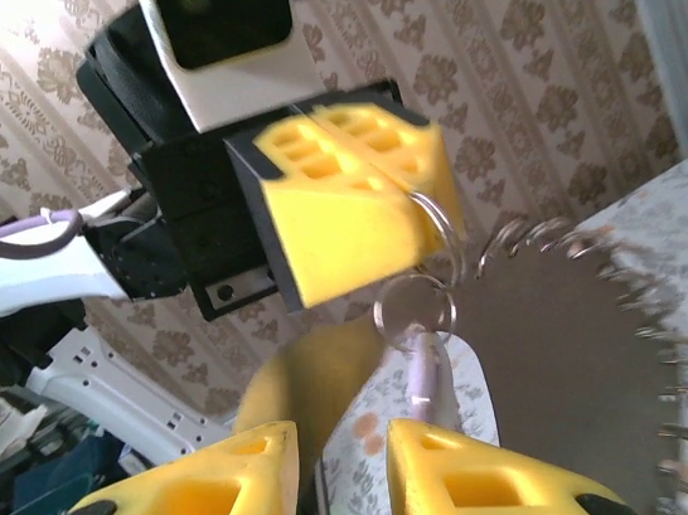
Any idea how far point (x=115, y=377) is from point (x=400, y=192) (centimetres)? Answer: 42.2 cm
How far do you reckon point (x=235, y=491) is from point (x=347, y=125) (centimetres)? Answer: 10.0 cm
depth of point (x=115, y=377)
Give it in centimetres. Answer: 44.4 cm
